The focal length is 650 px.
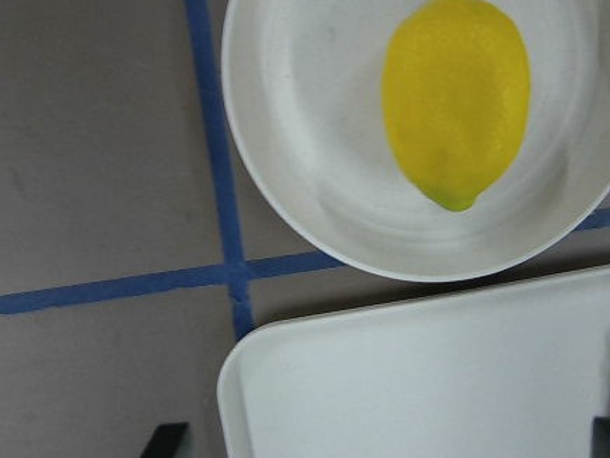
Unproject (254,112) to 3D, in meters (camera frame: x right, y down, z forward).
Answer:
(-0.023, -0.053, 0.294)

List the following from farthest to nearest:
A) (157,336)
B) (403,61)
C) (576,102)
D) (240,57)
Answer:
1. (157,336)
2. (576,102)
3. (240,57)
4. (403,61)

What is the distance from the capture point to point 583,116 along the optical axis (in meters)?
0.308

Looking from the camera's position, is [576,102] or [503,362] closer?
[576,102]

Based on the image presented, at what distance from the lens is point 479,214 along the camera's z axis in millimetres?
316

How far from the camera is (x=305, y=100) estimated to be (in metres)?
0.303

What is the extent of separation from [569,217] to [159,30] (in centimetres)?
20.9

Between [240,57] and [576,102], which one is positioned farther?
[576,102]

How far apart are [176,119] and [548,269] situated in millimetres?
203

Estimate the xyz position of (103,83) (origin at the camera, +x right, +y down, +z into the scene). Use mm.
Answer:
(-92, -66, 301)

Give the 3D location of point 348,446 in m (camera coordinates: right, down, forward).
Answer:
(0.023, 0.115, 0.353)

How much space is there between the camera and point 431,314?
1.101ft

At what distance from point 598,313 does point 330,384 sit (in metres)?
0.145

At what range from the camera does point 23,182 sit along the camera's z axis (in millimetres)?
310

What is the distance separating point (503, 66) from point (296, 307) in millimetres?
159

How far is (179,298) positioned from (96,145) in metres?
0.084

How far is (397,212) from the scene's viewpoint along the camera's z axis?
0.317m

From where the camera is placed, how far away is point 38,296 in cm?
32.4

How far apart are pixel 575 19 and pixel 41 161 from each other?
258 millimetres

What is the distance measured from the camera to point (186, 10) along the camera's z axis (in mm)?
295

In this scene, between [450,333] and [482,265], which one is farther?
[450,333]

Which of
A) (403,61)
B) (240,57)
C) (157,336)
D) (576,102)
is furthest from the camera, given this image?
(157,336)

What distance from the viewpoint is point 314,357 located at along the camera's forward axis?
0.339 meters
